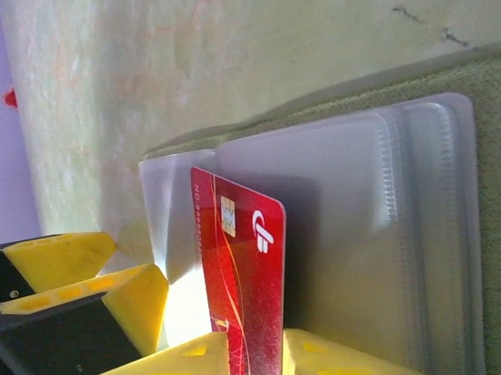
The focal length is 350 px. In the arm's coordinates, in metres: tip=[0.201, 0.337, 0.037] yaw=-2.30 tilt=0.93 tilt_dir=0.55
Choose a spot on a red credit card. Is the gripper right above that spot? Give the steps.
Red credit card: pixel (242, 301)
Where the gripper would land: (268, 341)
Error right in the image ≈ -0.013 m
Error up in the image ≈ 0.007 m
Image right, in the arm's axes = (cos(yaw), sin(yaw)) = (cos(-2.30), sin(-2.30)) = (-0.666, -0.746)
Image up, in the arm's axes = (-sin(yaw), cos(yaw)) = (0.746, -0.666)
Move = error right × image right + error up × image up = -0.013 × (-0.666, -0.746) + 0.007 × (0.746, -0.666) = (0.014, 0.005) m
New position = tip + move = (0.201, 0.337) + (0.014, 0.005) = (0.215, 0.342) m
Distance to move = √(0.014² + 0.005²) = 0.015 m
Lined up (within 0.02 m)? 0.015 < 0.02, so yes
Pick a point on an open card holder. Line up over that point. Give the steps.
Open card holder: pixel (362, 217)
Where the gripper would land: (268, 341)
Error right in the image ≈ 0.016 m
Error up in the image ≈ 0.035 m
Image right, in the arm's axes = (cos(yaw), sin(yaw)) = (cos(-2.30), sin(-2.30)) = (-0.666, -0.746)
Image up, in the arm's axes = (-sin(yaw), cos(yaw)) = (0.746, -0.666)
Move = error right × image right + error up × image up = 0.016 × (-0.666, -0.746) + 0.035 × (0.746, -0.666) = (0.015, -0.035) m
New position = tip + move = (0.201, 0.337) + (0.015, -0.035) = (0.216, 0.302) m
Distance to move = √(0.015² + (-0.035)²) = 0.038 m
Lined up before moving (within 0.02 m)? 0.038 ≥ 0.02, so no
